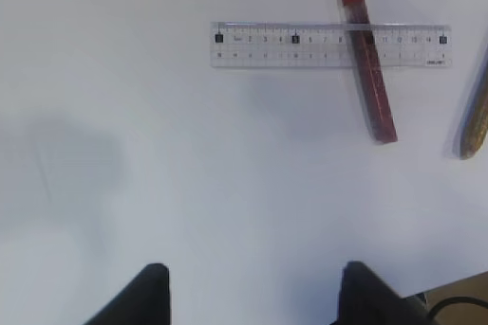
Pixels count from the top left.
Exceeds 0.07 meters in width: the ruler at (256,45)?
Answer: no
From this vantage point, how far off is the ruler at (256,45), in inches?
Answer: 12.3 inches
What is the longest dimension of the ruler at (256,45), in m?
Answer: 0.163 meters
